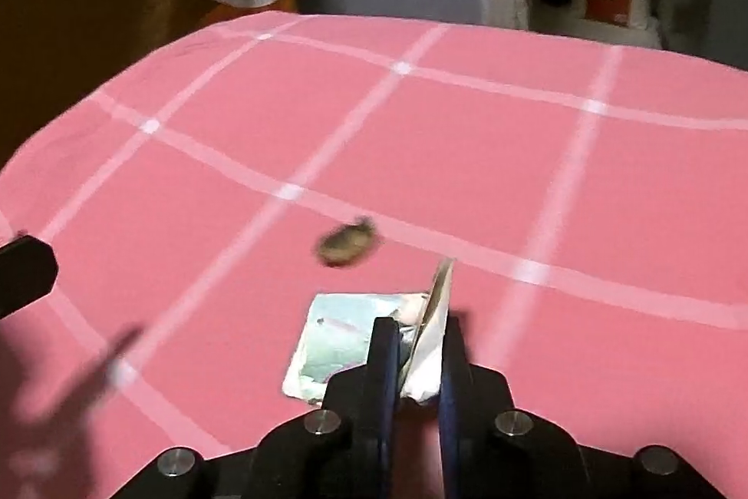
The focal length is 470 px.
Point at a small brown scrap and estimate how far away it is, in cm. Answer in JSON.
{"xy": [345, 240], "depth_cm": 16.9}
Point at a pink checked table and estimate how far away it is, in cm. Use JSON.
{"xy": [568, 196], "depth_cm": 17.6}
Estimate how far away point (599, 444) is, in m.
0.105
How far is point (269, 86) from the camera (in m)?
0.252
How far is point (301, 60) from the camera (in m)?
0.267
